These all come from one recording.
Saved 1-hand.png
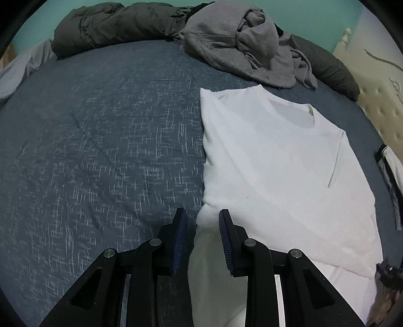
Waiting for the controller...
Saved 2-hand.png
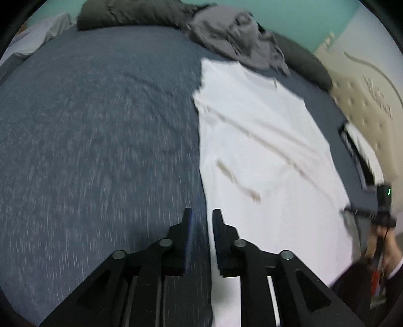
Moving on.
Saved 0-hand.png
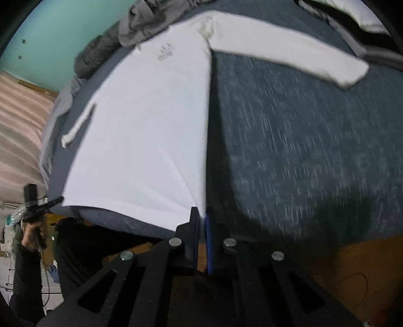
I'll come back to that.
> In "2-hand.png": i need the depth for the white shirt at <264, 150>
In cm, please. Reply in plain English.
Roughly 29.0 cm.
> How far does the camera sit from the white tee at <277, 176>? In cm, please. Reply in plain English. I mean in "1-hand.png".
Approximately 17.9 cm.
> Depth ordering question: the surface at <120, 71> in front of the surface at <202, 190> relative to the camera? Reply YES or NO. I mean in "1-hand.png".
NO
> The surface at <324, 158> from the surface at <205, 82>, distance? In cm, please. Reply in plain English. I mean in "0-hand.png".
20.4 cm
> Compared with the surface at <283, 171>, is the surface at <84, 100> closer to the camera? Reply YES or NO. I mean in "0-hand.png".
NO
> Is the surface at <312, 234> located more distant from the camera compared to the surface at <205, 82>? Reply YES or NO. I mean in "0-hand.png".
NO
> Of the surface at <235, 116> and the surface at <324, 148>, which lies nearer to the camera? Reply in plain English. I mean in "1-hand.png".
The surface at <235, 116> is closer.
